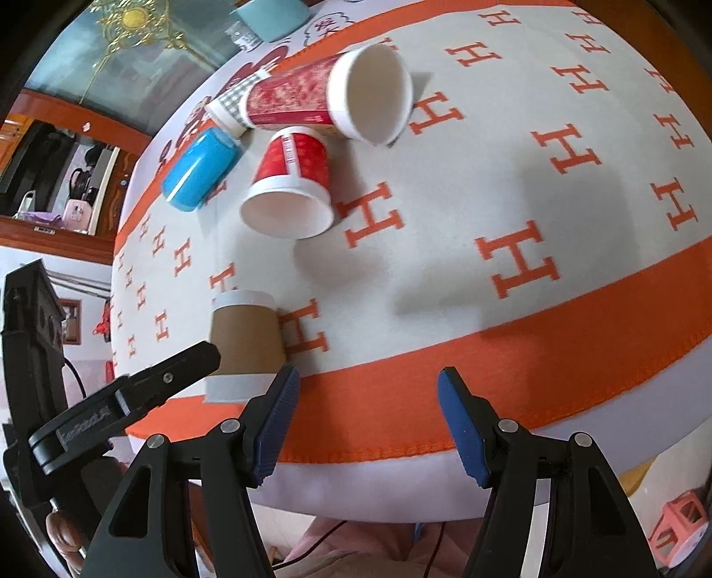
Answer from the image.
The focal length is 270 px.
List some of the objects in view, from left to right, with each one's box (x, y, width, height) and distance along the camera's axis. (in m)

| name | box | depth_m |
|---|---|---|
| blue plastic cup | [162, 127, 81, 85] | 0.259 |
| brown paper cup | [205, 289, 81, 114] | 0.188 |
| large red paper cup | [239, 44, 174, 100] | 0.161 |
| small red paper cup | [240, 126, 95, 114] | 0.184 |

